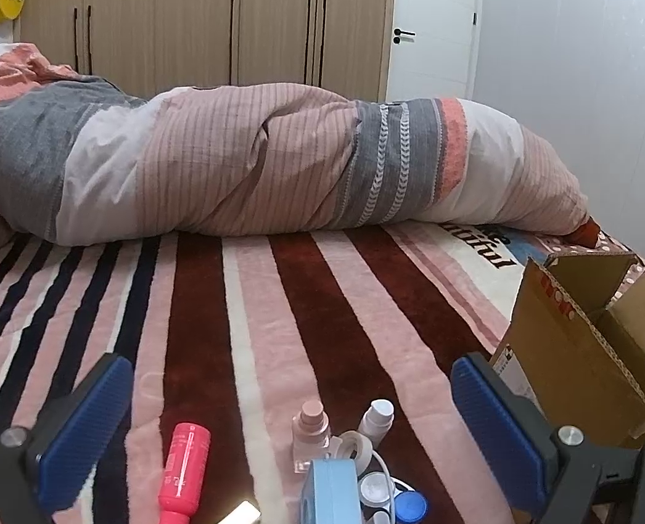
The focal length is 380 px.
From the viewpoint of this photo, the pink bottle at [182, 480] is 24.3 cm away.
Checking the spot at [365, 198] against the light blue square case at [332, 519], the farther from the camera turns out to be the spot at [365, 198].
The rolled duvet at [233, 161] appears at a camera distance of 52.2 cm.
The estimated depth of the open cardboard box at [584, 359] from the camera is 19.1 cm.
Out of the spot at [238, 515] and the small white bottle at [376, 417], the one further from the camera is the small white bottle at [376, 417].
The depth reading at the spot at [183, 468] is 25.1 cm.
